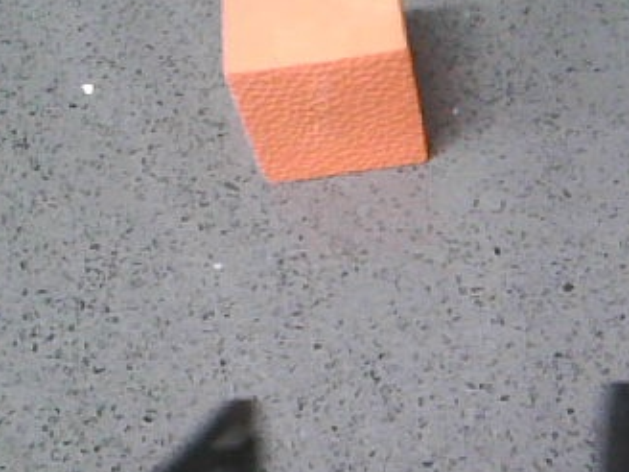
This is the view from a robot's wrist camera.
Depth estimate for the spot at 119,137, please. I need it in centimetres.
37.0 centimetres
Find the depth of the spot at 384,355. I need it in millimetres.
300 millimetres
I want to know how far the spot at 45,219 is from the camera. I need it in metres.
0.354 metres
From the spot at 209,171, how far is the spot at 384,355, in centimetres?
10.2 centimetres
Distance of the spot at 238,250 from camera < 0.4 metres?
yes
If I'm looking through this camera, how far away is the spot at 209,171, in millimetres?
354 millimetres
